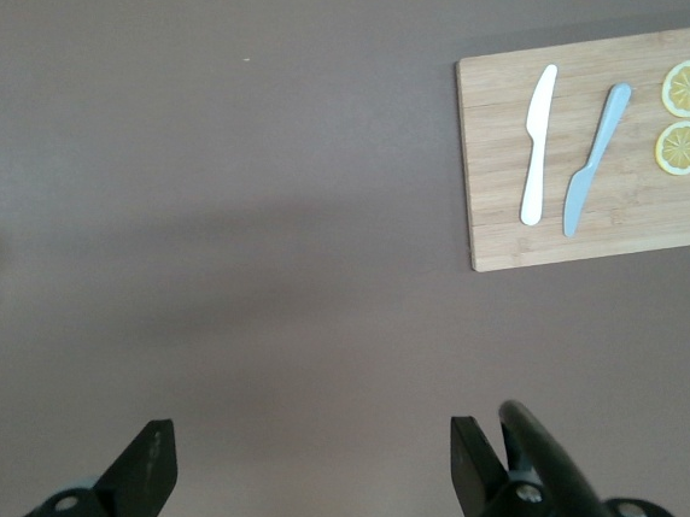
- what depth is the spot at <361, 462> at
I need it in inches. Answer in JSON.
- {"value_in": 24}
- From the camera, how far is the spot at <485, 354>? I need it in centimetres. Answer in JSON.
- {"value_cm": 58}
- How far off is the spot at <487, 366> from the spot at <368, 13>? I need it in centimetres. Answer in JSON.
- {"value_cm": 43}
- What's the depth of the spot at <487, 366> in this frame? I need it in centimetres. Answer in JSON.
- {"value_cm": 58}
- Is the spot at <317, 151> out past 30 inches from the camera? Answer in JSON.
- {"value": false}
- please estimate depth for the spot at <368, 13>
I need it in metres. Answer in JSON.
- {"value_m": 0.50}
